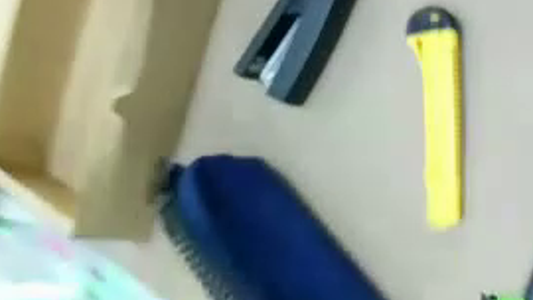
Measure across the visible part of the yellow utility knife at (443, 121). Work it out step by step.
Real size: about 14.3 cm
Edge pixels: (430, 6), (455, 224)
Size in pixels = sqrt((455 - 430)^2 + (224 - 6)^2) = 219 px
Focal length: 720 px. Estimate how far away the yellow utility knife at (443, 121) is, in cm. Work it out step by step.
Depth = focal length * real size / size in pixels = 720 * 14.3 / 219 = 47.0 cm
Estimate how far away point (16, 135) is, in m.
0.720
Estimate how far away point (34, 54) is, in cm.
70.3
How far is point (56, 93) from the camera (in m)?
0.736
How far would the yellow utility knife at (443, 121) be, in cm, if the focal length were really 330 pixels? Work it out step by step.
Depth = focal length * real size / size in pixels = 330 * 14.3 / 219 = 21.5 cm
